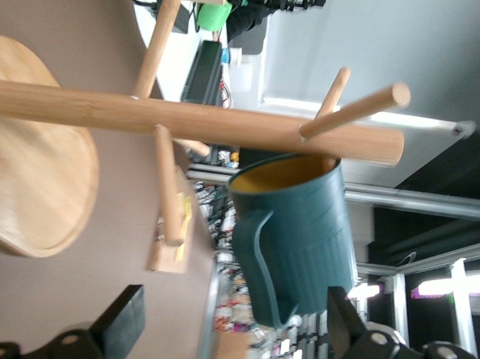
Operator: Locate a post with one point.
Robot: (198, 123)
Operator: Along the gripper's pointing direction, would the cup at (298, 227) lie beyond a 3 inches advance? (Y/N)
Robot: N
